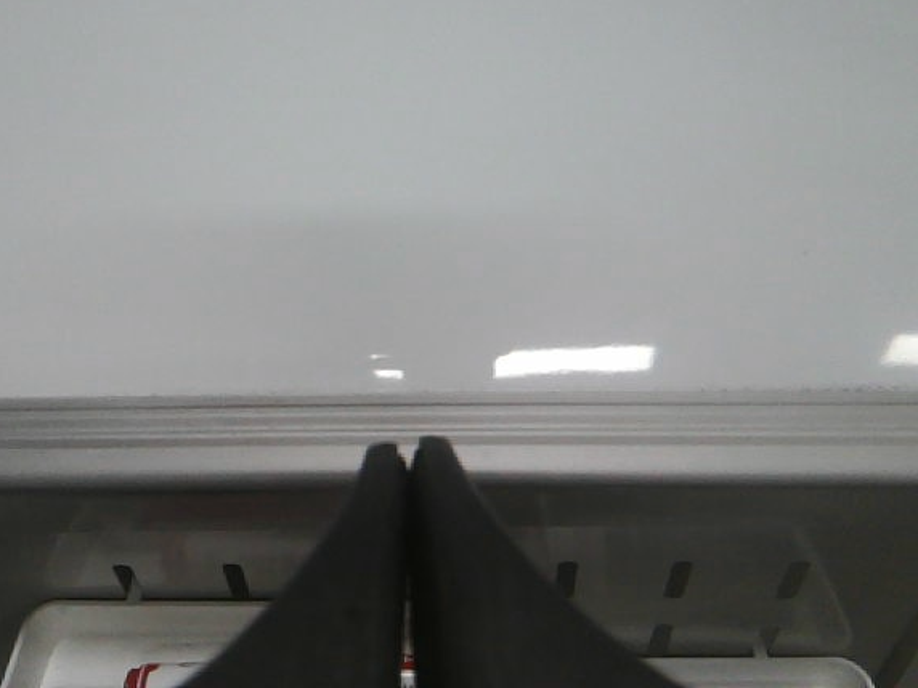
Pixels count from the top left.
Tell me which way, left or right, the TCP should go for the rail at 663,420.
A) left
B) right
B) right
How far must you still advance to be level with the tray at 87,642?
A) 0.128 m
B) 0.252 m
C) 0.180 m
D) 0.091 m
A) 0.128 m
Does reaching the tray at 87,642 mean moving the hand left or right?
A) right
B) left
B) left
